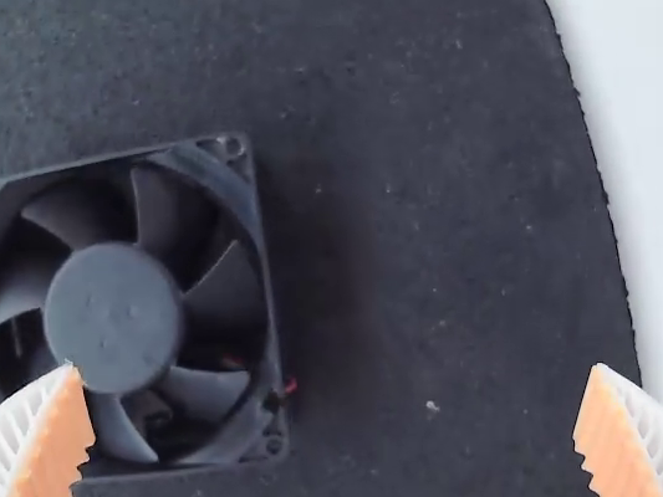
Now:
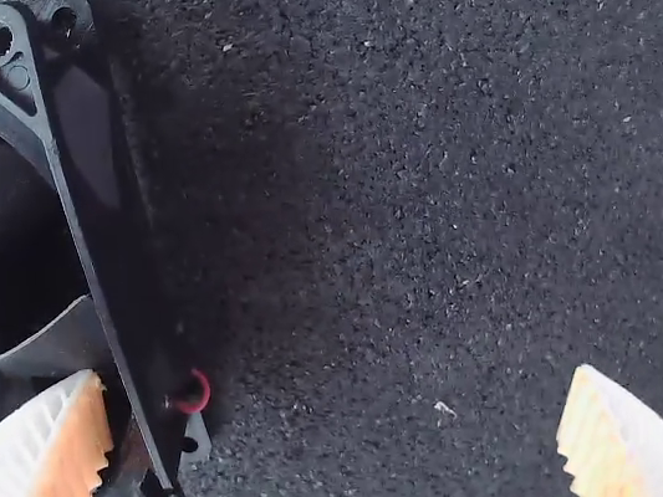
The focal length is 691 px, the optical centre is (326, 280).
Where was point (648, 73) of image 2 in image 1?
[540, 199]
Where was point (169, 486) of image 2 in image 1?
[284, 397]
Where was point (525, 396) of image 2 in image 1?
[482, 402]
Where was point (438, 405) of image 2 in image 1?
[428, 404]
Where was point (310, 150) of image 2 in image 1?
[358, 245]
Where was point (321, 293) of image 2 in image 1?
[361, 326]
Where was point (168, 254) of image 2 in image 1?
[277, 299]
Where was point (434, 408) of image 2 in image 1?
[426, 406]
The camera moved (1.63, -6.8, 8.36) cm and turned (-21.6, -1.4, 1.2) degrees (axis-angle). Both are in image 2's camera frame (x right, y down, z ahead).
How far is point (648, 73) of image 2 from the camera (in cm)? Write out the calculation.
In image 1: (540, 199)
Lens distortion: too large to triangulate
Estimated depth ≈ 10.7 cm
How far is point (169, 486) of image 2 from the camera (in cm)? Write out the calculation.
In image 1: (284, 397)
Lens distortion: too large to triangulate
Estimated depth ≈ 9.5 cm
